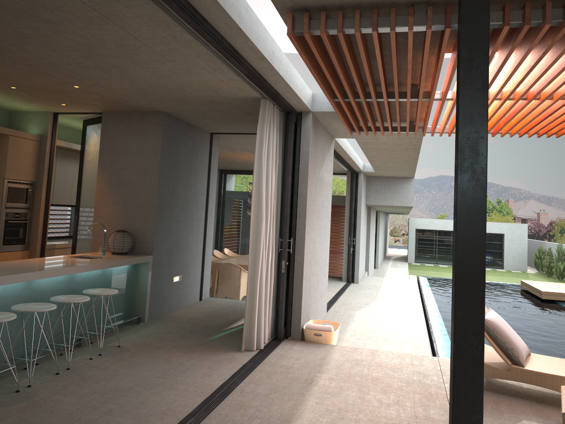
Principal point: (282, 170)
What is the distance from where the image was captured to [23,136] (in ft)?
23.4

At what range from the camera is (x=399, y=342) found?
760 centimetres

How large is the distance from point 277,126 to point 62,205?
5020mm

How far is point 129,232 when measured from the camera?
274 inches

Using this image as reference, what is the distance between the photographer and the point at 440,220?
30091 mm

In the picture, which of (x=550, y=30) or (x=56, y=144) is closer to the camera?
(x=550, y=30)

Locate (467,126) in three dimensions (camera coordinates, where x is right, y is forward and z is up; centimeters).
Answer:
(81, 215, 20)

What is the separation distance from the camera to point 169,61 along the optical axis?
461 centimetres

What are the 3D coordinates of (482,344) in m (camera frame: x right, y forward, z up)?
(0.84, 2.05, -0.73)

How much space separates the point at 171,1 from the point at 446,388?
4.24 meters

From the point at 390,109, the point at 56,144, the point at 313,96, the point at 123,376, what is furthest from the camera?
the point at 56,144

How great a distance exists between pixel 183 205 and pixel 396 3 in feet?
17.7

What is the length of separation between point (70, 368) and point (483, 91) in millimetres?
4443

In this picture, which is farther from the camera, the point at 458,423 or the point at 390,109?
the point at 390,109

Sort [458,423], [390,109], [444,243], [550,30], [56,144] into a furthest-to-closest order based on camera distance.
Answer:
[444,243] → [56,144] → [390,109] → [550,30] → [458,423]

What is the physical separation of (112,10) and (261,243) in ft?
10.3

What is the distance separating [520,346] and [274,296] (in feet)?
9.37

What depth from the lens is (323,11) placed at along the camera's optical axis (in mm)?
3294

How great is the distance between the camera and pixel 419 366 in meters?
5.40

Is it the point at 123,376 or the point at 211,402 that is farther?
the point at 123,376

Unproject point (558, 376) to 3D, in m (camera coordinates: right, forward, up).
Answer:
(2.47, 4.38, -1.84)

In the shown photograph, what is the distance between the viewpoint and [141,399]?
13.1 feet

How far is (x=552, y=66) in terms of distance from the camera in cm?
358
